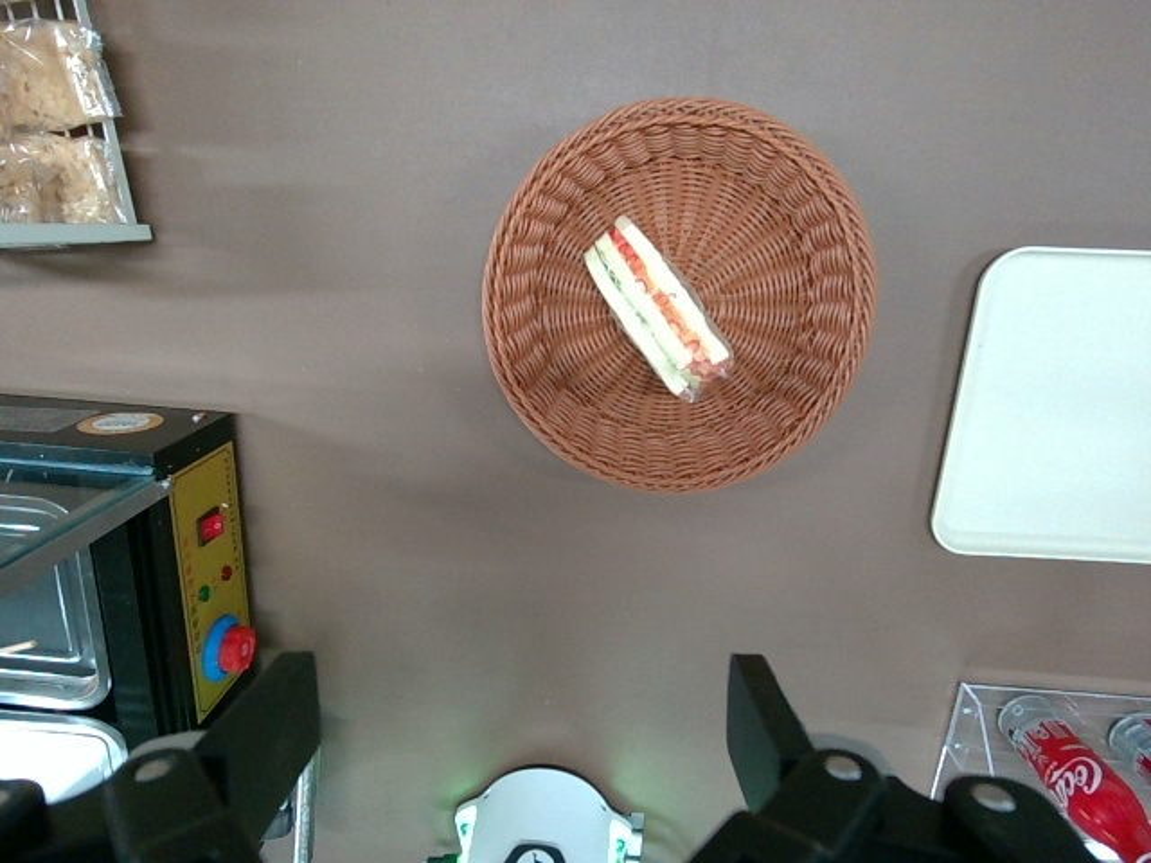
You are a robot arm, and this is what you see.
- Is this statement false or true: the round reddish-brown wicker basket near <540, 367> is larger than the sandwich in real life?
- true
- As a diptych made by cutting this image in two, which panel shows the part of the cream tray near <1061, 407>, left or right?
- right
